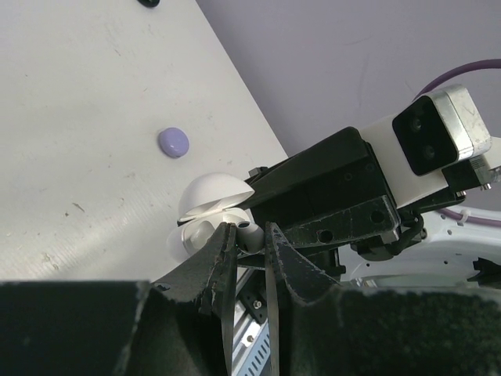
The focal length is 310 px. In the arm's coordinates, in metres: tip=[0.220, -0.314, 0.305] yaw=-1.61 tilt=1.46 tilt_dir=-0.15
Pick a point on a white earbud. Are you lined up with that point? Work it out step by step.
White earbud: at (249, 233)
Where the gripper would land if lowered vertically: (58, 302)
Offset right in the picture ≈ -0.004 m
Offset up in the picture ≈ -0.005 m (measured in the arm's xy plane; from this camera angle, the point appears above the landing spot)
Picture right, in the arm's axes = (cos(yaw), sin(yaw)) = (cos(-1.61), sin(-1.61)) = (-0.039, -0.999)
Picture up, in the arm's axes = (-sin(yaw), cos(yaw)) = (0.999, -0.039)
Move = offset right × picture right + offset up × picture up = -0.004 × (-0.039, -0.999) + (-0.005) × (0.999, -0.039) = (-0.005, 0.004) m
New position = tip + move = (0.220, -0.314) + (-0.005, 0.004) = (0.215, -0.310) m
Distance to move = √((-0.005)² + 0.004²) = 0.006 m
Lined up (within 0.02 m)? 0.006 < 0.02, so yes
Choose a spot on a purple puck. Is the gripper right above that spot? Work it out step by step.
Purple puck: at (173, 141)
Where the gripper would land if lowered vertically: (58, 302)
Offset right in the picture ≈ 0.083 m
Offset up in the picture ≈ 0.252 m
Picture right, in the arm's axes = (cos(yaw), sin(yaw)) = (cos(-1.61), sin(-1.61)) = (-0.039, -0.999)
Picture up, in the arm's axes = (-sin(yaw), cos(yaw)) = (0.999, -0.039)
Move = offset right × picture right + offset up × picture up = 0.083 × (-0.039, -0.999) + 0.252 × (0.999, -0.039) = (0.249, -0.093) m
New position = tip + move = (0.220, -0.314) + (0.249, -0.093) = (0.469, -0.407) m
Distance to move = √(0.249² + (-0.093)²) = 0.266 m
Lined up (within 0.02 m)? 0.266 ≥ 0.02, so no
